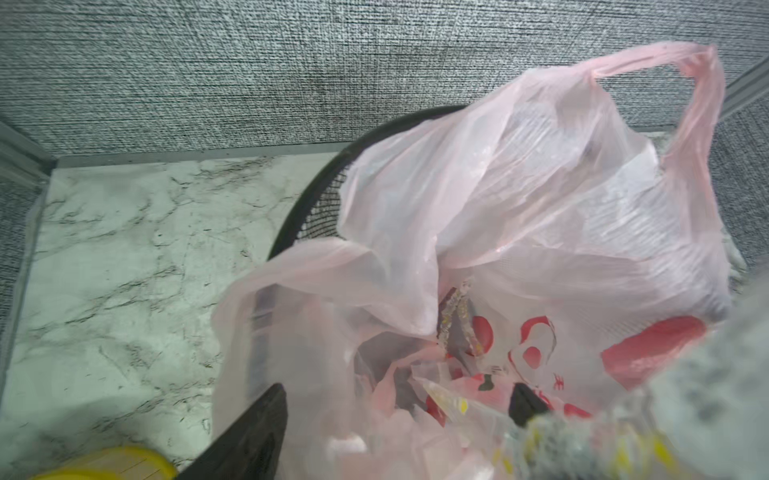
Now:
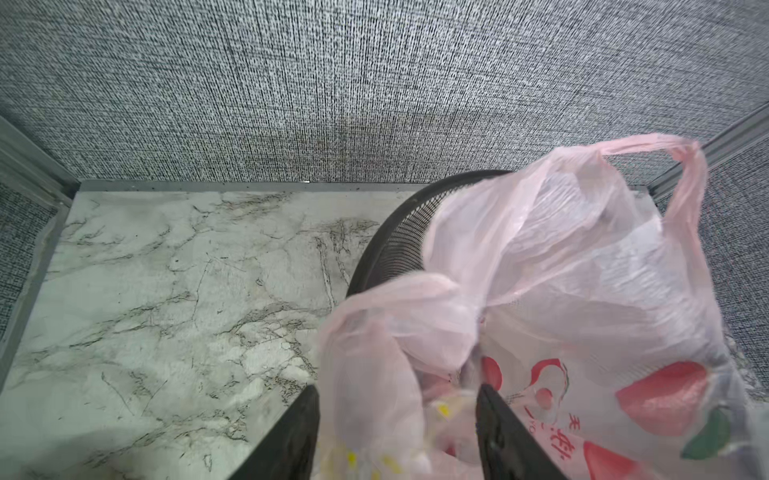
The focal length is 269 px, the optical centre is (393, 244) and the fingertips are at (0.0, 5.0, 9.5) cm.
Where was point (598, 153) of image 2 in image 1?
[588, 76]
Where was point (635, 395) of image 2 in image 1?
[623, 354]
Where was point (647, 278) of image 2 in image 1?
[638, 224]
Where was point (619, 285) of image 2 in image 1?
[606, 234]
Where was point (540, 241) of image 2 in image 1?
[516, 189]
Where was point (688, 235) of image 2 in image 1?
[696, 169]
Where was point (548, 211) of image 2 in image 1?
[519, 152]
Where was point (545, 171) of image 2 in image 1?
[511, 102]
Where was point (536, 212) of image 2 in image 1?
[505, 155]
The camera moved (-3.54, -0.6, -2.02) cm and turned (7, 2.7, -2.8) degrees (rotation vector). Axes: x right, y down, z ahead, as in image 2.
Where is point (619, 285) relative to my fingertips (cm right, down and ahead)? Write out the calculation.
In image 1: (606, 234)
Lens distortion: small
With the camera's turn undone = (606, 234) rotated by (-7, -2.7, 2.8) degrees = (587, 277)
Disparity in x = 587 - 619 = -32 px
Pixels from centre = 587 - 393 = 194 px
Depth = (focal length * move right - pixels from centre * move ahead) / disparity = (269 * (-3.54) - 194 * (-2.02)) / (-32) = (-952.26 - (-391.88)) / (-32) = -560.38 / (-32) = 17.5 cm
Right of the camera: about 14.7 cm
Down from the camera: about 2.5 cm
From the fingertips = (right, down, depth) - fingertips = (14.7, 2.5, 17.5) - (0.0, 5.0, 9.5) = (14.7, -2.5, 8.0) cm
Would the fingertips close on that exact spot? no
